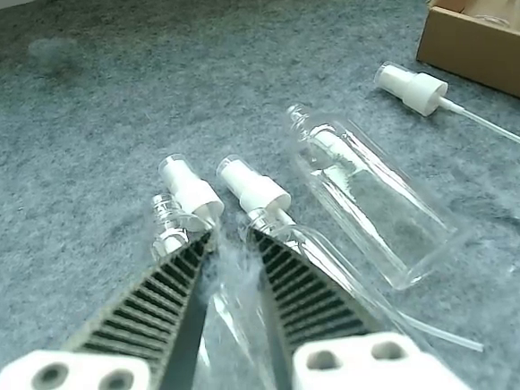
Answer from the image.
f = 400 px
[request] Does the bottle at column 400, row 228 lie within pixel columns 0 to width / 2? Return JSON.
[reply] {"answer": "no"}
[request] Swinging the camera right or left: which one points it more at the cardboard box at column 478, row 50? Return JSON.
[reply] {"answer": "right"}
